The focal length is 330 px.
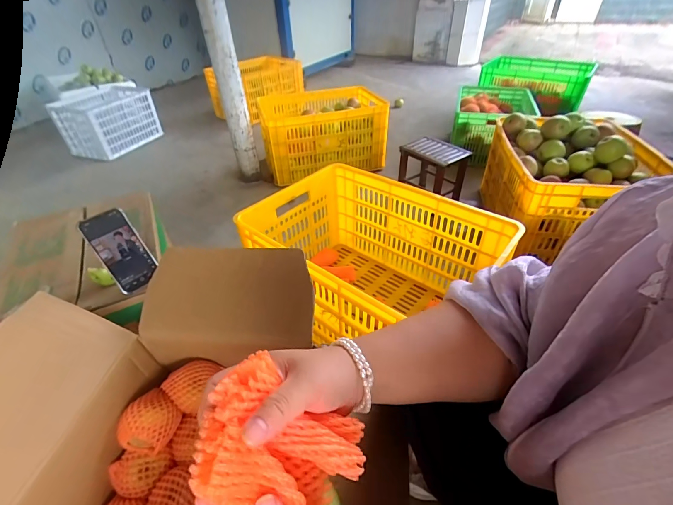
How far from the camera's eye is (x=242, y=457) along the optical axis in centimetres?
20.6

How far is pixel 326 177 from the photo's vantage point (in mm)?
1059

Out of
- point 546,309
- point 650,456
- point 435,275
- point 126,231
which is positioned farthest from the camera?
point 435,275

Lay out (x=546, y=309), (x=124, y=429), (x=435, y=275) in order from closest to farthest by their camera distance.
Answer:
1. (x=546, y=309)
2. (x=124, y=429)
3. (x=435, y=275)

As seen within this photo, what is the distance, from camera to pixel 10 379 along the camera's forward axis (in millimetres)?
423

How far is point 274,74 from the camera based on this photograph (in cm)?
238.9

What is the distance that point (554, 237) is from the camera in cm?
105.0

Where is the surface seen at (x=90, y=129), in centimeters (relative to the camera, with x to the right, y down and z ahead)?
(-133.7, -66.9, 180.2)

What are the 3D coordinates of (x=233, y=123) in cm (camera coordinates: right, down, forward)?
(-45.4, -57.1, 146.4)

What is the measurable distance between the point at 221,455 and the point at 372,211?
3.064ft

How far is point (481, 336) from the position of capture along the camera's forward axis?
0.31 meters

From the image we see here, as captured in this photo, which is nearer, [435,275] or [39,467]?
[39,467]

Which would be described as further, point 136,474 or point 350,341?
point 136,474

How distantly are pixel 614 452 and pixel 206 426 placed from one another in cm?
25.2

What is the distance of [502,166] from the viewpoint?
4.118 ft

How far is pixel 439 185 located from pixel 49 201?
178.0 cm

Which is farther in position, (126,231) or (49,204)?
(49,204)

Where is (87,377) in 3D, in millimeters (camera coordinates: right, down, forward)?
(-359, 180, 476)

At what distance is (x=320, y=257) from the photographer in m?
1.14

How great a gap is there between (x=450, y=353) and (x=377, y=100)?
164.6cm

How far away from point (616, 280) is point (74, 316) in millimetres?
649

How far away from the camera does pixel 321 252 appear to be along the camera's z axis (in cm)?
115.3

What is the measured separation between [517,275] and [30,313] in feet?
2.08
